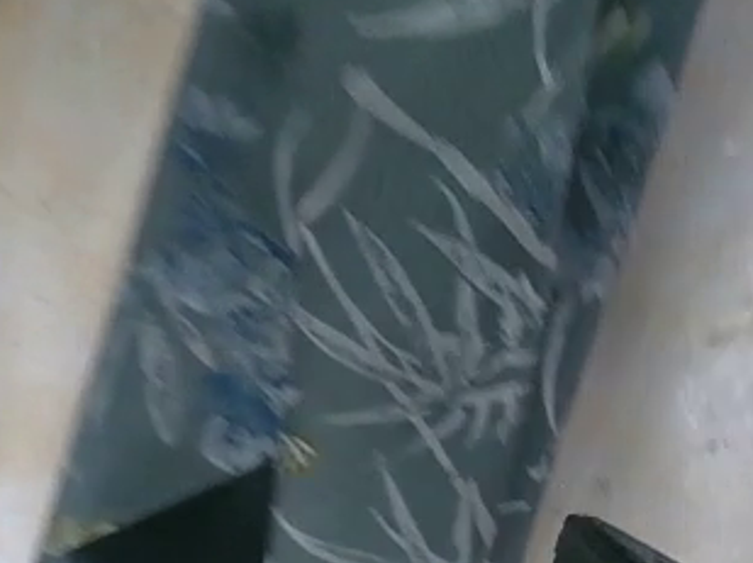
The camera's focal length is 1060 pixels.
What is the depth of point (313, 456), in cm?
15.9
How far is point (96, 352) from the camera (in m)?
0.180
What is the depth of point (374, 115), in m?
0.130
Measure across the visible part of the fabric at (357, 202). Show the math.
True size ≈ 7.0 cm
Opposite edges: (177, 113), (596, 320)
Size in pixels = √((596 − 177)² + (320 − 113)²) = 467 px
